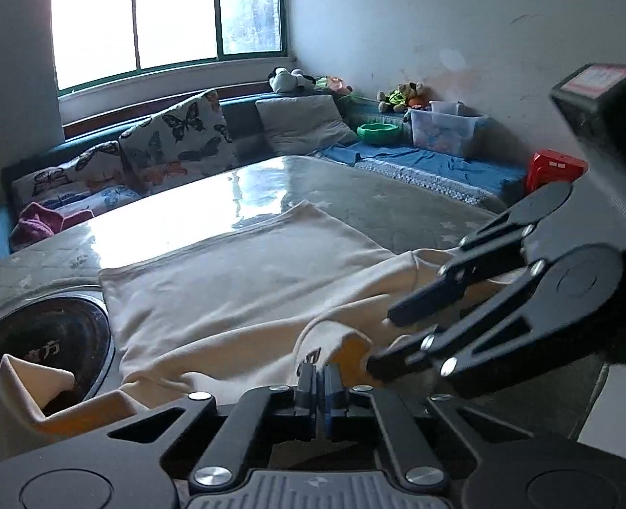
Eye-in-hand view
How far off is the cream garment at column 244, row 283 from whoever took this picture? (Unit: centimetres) 35.7 centimetres
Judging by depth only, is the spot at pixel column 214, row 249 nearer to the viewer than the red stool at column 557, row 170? yes
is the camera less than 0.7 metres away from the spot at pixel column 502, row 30 no
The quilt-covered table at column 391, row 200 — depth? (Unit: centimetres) 55.3 centimetres
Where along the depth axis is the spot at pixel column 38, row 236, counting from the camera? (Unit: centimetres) 116.5 centimetres
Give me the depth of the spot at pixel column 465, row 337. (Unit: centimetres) 15.2 centimetres
